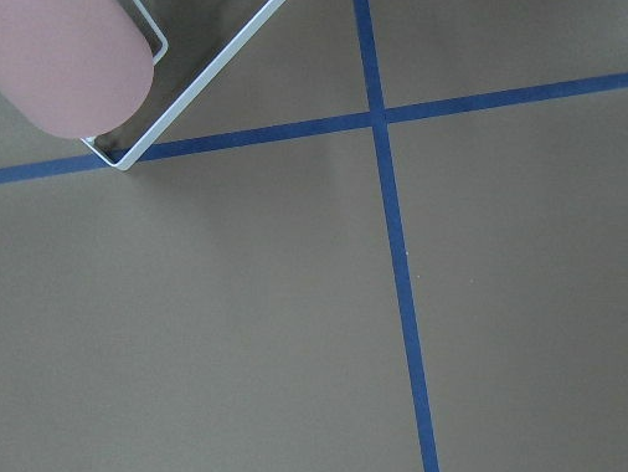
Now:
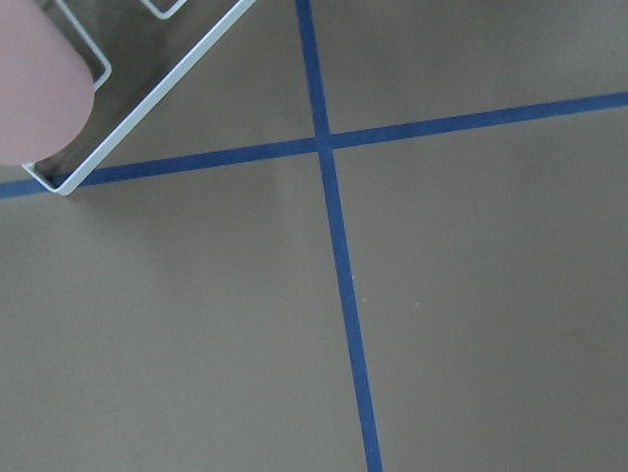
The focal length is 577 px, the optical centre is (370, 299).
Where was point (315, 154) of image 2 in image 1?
[370, 129]
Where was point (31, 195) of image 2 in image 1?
[92, 170]
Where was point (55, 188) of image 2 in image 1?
[114, 163]
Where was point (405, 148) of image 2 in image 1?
[460, 122]
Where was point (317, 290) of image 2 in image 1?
[369, 266]
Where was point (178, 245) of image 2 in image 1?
[232, 220]
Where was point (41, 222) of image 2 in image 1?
[101, 197]
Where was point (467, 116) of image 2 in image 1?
[525, 88]
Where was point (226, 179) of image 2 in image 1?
[280, 154]
